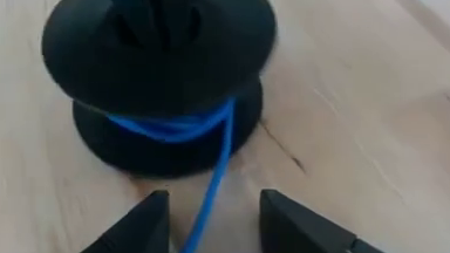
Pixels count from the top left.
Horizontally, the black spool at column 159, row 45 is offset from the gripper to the left.
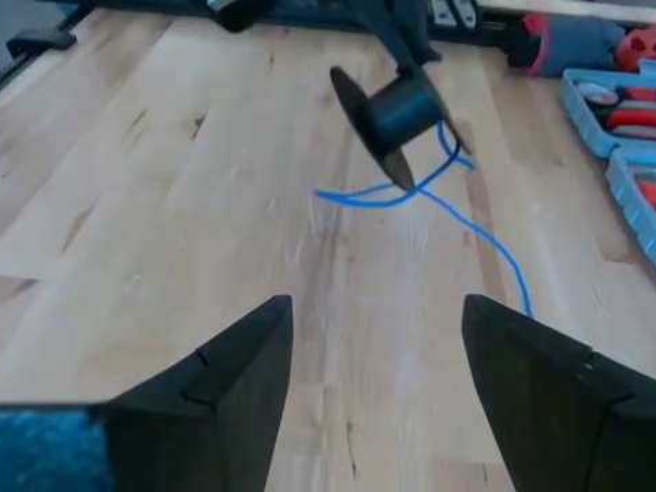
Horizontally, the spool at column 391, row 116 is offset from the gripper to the right.
